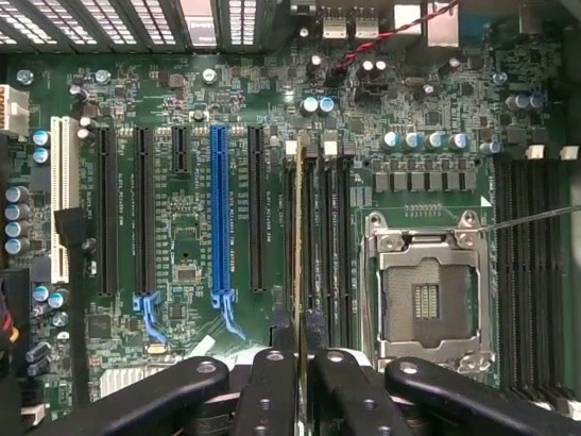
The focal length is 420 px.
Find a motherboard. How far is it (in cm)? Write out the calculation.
Pixel: (184, 153)
Endpoints: (12, 238), (515, 215)
Size in pixels = sqrt((515 - 12)^2 + (238 - 215)^2) = 504 px
Actual size: about 28.2 cm
Distance from the camera = focal length * actual size / size in pixels = 420 * 28.2 / 504 = 23.5 cm
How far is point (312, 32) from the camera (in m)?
0.24
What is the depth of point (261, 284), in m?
0.23
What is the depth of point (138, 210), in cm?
22.4
